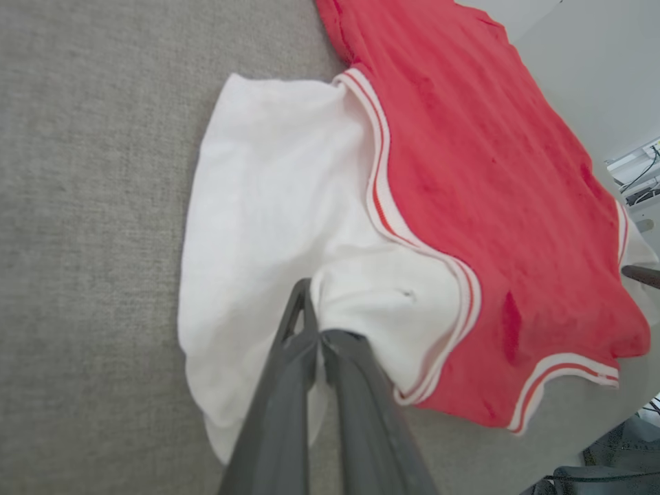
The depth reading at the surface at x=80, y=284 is 8.9 cm.
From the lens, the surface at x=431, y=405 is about 14.3 cm away.
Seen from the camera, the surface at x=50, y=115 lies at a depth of 9.4 cm.
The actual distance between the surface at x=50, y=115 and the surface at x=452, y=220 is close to 16.6 cm.
